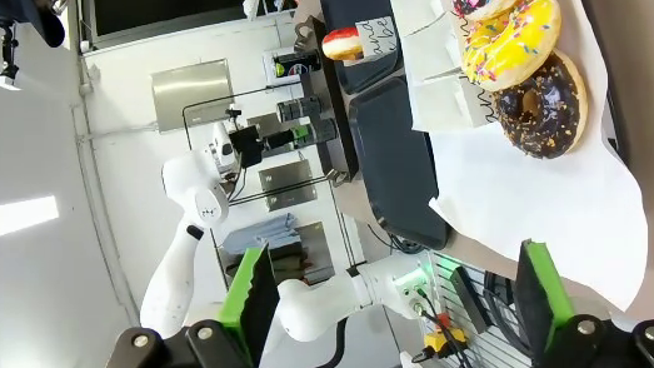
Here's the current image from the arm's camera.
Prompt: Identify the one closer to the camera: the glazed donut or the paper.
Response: the paper

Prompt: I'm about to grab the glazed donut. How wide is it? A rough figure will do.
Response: 5 cm

